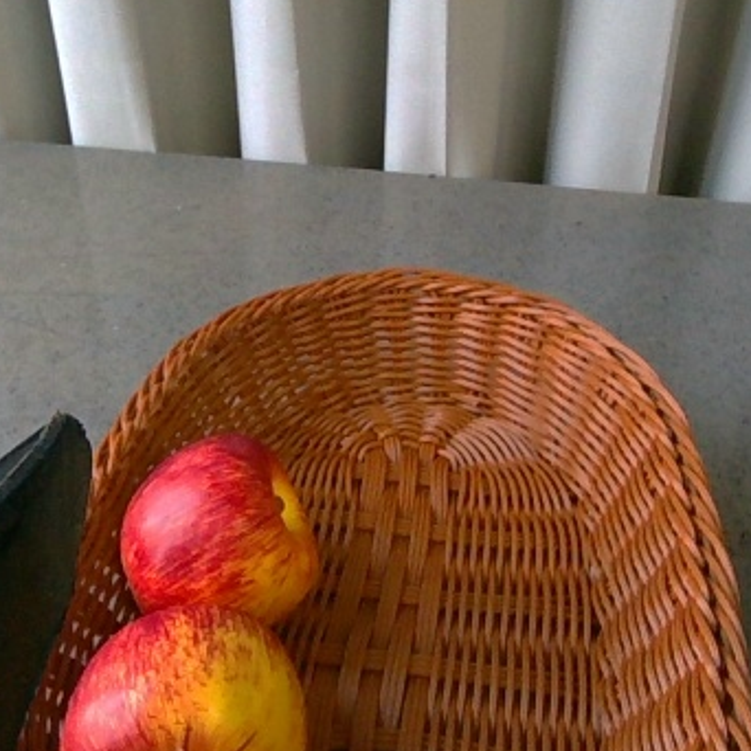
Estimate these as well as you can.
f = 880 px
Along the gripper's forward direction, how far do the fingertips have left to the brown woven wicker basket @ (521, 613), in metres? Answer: 0.152 metres
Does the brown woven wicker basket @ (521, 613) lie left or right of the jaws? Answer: right
